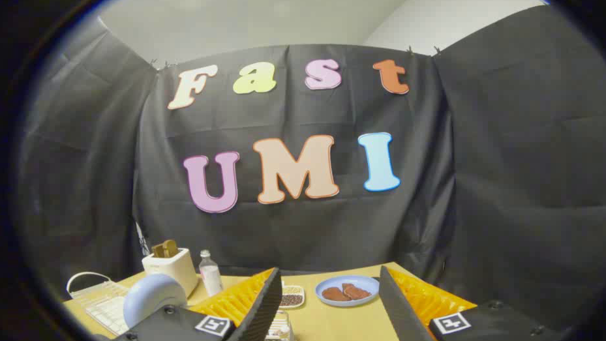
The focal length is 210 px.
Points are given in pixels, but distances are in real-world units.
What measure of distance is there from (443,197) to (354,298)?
687mm

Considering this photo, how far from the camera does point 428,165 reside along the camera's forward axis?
2.855 feet

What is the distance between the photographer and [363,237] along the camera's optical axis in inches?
33.00

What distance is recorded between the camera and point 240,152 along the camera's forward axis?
0.963 m

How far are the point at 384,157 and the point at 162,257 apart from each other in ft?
3.281

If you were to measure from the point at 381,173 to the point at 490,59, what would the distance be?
894 mm

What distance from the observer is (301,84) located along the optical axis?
1.024m

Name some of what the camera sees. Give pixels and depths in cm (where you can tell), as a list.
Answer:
- small clear basket (278, 337)
- pale blue plate (152, 295)
- small bottle (211, 274): 51.6 cm
- white toaster (173, 268): 48.9 cm
- white wire dish rack (92, 303)

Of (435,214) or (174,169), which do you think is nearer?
(435,214)

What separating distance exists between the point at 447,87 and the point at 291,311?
1.343 m

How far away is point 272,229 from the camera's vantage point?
2.936ft

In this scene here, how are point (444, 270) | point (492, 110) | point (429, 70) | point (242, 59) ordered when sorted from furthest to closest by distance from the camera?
point (242, 59) → point (429, 70) → point (444, 270) → point (492, 110)

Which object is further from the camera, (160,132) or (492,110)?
(160,132)

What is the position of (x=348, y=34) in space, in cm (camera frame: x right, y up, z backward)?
(42.9, 181.6, -193.8)

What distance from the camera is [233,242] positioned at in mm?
894

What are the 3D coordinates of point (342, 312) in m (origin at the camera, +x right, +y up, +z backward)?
(0.085, -0.414, -0.423)

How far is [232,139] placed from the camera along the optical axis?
0.977 m

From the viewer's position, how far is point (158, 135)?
3.216 feet
